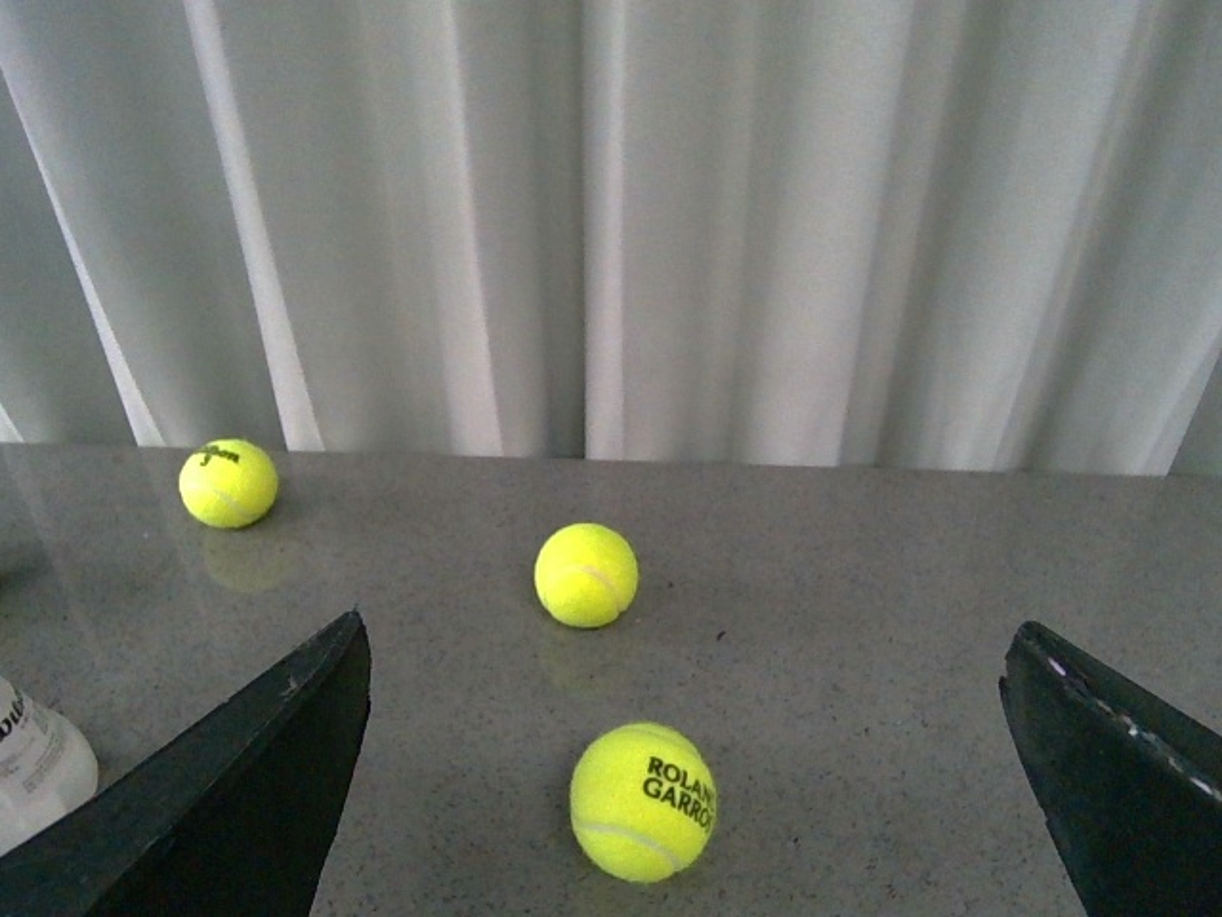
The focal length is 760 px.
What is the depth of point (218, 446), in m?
0.580
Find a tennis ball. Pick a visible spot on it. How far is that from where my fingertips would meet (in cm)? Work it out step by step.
Where the fingertips would meet: at (671, 638), depth ≈ 10.0 cm
Tennis ball: at (226, 478), depth ≈ 56.5 cm
Forward = object depth - fingertip depth = 56.5 - 10.0 = 46.5 cm
Right of the fingertips ≈ -29.6 cm
Down from the fingertips ≈ -1.4 cm
Straight-line distance = √(forward² + right² + down²) = √(46.5² + (-29.6)² + (-1.4)²) = 55.1 cm
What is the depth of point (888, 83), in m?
0.520
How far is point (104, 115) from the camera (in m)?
0.570
